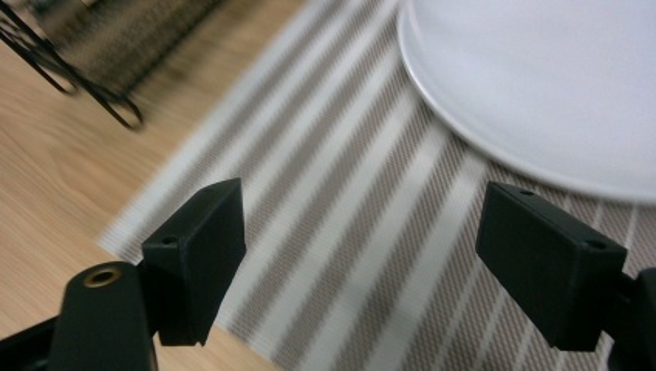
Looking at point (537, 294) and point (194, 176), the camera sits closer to point (537, 294).
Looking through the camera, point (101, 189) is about 181 millimeters away.
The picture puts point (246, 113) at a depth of 195 millimeters.
